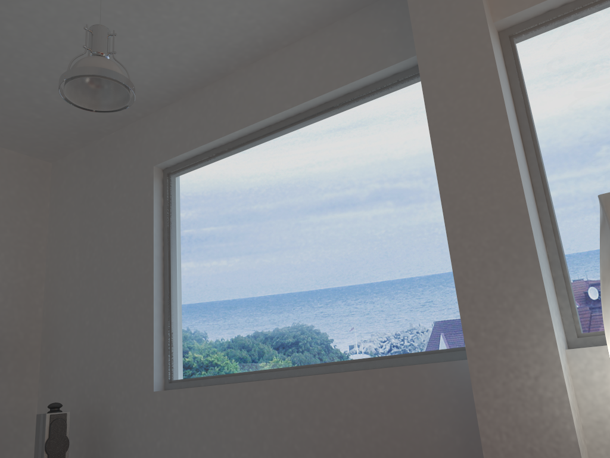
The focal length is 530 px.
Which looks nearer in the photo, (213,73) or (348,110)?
(348,110)

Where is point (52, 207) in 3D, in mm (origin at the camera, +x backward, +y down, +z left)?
(-5143, -206, 2456)

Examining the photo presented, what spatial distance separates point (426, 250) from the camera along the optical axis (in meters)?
3.06

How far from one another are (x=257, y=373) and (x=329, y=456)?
2.56 feet

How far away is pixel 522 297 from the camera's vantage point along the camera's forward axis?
241 cm

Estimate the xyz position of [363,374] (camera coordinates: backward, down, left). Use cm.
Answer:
(-299, 82, -33)

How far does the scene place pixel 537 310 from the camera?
2366 millimetres

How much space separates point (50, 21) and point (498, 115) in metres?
2.80

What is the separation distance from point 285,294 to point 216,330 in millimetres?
651

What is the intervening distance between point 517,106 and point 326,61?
131cm

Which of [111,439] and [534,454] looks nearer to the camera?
[534,454]

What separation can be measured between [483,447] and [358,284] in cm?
119

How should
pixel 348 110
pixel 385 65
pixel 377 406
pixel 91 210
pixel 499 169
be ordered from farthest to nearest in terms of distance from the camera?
pixel 91 210 > pixel 348 110 > pixel 385 65 > pixel 377 406 > pixel 499 169

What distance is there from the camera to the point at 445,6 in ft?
9.63

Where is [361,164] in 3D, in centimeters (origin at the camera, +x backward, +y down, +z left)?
(-343, -42, -37)

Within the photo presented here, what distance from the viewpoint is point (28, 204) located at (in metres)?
5.00

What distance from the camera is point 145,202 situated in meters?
4.37

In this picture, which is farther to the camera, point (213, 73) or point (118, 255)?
point (118, 255)

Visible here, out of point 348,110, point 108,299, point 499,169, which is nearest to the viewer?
point 499,169

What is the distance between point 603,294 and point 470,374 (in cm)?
69

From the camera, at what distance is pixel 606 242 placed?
6.93 feet

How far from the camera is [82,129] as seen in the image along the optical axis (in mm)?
4713

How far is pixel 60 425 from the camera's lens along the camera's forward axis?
3806 mm
